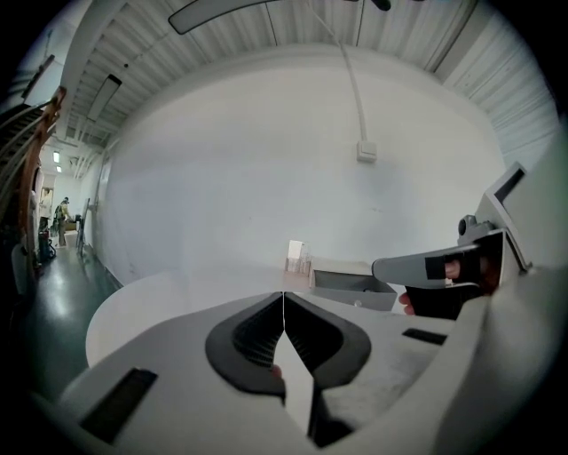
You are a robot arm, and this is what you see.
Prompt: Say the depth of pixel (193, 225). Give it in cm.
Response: Maybe 68.2 centimetres.

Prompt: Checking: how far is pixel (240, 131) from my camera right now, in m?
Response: I'd say 0.642 metres.

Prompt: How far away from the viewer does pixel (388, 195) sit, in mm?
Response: Looks like 515 millimetres.

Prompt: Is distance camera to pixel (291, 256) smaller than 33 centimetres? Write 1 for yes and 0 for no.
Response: 0

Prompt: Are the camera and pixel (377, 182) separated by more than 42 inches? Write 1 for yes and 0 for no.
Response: 0

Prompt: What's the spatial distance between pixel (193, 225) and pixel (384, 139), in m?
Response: I get 1.121 metres.

